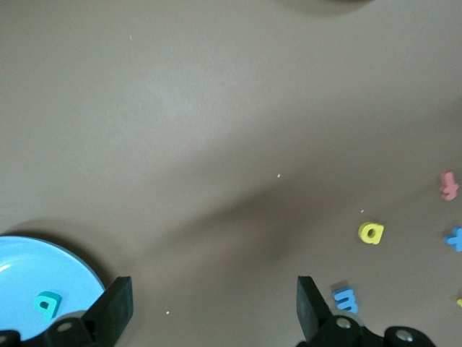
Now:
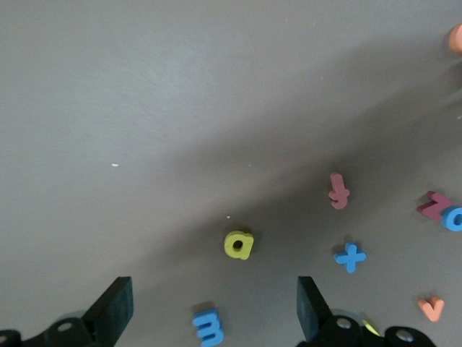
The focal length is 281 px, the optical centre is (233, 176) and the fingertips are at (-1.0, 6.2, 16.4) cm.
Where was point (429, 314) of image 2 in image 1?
out of view
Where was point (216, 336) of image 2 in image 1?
[352, 308]
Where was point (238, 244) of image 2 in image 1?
[371, 232]
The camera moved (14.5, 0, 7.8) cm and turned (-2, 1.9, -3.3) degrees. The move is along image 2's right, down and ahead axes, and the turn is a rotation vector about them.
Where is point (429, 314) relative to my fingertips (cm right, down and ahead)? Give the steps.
Match in image 1: out of view, so can't triangulate
Depth by eye ≈ 29.0 cm
Right of the camera ≈ 20.5 cm
Down from the camera ≈ 14.4 cm
From the fingertips = (right, down, depth) - fingertips = (20.5, 14.4, 29.0) - (-1.0, 6.2, 16.4) = (21.5, 8.2, 12.6) cm
Between the fingers? no
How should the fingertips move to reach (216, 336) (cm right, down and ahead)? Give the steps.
Match in image 1: (352, 308)
Lens distortion: small
With the camera's turn undone = (352, 308) rotated by (2, -1.9, 3.3) degrees = (332, 301)
Parallax in x = 332 - 216 = 116 px
Pixels from centre = 332 - 233 = 99 px
Depth = (focal length × move right - pixels from centre × move ahead) / parallax = (281 × 14.5 - 99 × 7.8) / 116 = (4074.5 - 772.2) / 116 = 3302.3 / 116 = 28.5 cm
Right of the camera = (x - centre x) × depth / focal length = (216 - 233) × 28.5 / 281 = -1.7 cm
Down from the camera = (y - centre y) × depth / focal length = (336 - 176) × 28.5 / 281 = 16.2 cm
From the fingertips = (right, down, depth) - fingertips = (-1.7, 16.2, 28.5) - (-1.0, 6.2, 16.4) = (-0.7, 10.0, 12.1) cm
Between the fingers? no
